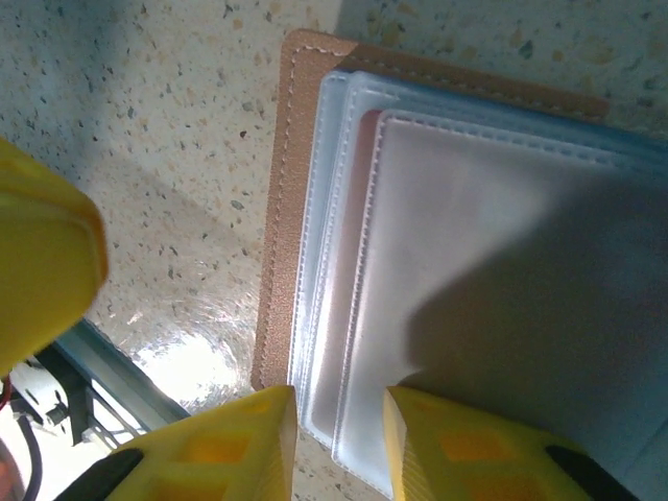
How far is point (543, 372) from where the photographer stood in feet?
0.228

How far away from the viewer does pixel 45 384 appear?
0.243m

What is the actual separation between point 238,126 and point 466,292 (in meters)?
0.069

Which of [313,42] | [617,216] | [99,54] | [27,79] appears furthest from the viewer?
[27,79]

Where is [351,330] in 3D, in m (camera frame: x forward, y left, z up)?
(0.091, -0.003, -0.017)

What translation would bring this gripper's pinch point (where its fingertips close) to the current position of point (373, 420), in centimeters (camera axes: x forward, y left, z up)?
(0.4, -0.8, -0.5)

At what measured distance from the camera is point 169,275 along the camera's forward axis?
145mm

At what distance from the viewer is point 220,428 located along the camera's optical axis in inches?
2.78

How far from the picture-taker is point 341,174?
0.263 feet

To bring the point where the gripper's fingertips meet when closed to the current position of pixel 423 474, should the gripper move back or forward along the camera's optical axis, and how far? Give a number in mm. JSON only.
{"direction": "back", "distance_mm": 35}

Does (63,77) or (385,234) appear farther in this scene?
(63,77)

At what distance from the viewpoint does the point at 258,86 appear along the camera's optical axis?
9.6 centimetres

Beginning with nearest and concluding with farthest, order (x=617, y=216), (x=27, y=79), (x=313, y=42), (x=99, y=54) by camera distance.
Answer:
1. (x=617, y=216)
2. (x=313, y=42)
3. (x=99, y=54)
4. (x=27, y=79)

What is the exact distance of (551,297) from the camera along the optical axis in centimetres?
6.6

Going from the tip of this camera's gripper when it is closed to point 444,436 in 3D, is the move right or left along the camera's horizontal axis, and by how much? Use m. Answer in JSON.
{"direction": "right", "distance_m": 0.017}

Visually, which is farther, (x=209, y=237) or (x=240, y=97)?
(x=209, y=237)

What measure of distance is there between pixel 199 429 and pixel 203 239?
0.070 m

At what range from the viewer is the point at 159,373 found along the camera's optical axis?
177 mm

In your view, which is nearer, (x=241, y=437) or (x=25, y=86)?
(x=241, y=437)

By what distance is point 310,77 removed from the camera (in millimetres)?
88

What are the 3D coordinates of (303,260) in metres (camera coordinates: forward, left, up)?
(0.101, 0.008, -0.001)

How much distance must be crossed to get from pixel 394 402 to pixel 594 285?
0.042 metres

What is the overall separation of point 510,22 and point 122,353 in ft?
0.656

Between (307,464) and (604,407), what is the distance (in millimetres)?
104

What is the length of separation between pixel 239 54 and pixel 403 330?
0.073 m

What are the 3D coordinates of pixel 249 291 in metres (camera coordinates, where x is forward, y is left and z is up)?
(0.124, 0.026, -0.011)

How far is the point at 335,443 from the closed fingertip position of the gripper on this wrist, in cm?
2.1
